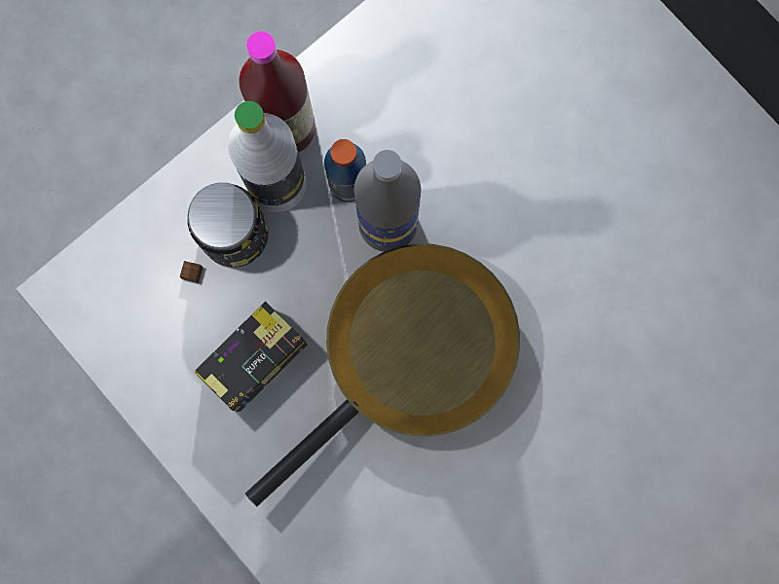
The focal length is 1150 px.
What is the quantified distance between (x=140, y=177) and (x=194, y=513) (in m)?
0.684

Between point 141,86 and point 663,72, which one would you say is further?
point 141,86

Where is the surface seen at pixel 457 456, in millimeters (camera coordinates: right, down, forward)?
(85, 206, 1441)

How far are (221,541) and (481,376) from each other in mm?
972

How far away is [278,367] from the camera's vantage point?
1.415m

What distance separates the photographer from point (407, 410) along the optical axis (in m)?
1.445

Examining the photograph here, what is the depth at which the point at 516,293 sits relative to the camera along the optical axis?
1.471m

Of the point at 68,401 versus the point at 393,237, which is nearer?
the point at 393,237

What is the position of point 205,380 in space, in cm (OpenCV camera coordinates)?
(-22.2, 10.6, 138.4)

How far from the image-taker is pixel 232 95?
2.360 metres

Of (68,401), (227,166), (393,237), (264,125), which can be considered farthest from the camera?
(68,401)

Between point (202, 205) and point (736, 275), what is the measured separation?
26.89 inches

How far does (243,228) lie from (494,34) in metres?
0.439

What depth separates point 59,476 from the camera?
2248 mm

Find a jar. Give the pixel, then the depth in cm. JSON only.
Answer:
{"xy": [228, 224], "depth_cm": 136.4}

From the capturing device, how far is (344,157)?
133.5 cm

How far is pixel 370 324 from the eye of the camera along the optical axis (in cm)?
146.1

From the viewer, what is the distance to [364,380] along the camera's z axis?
4.760 ft
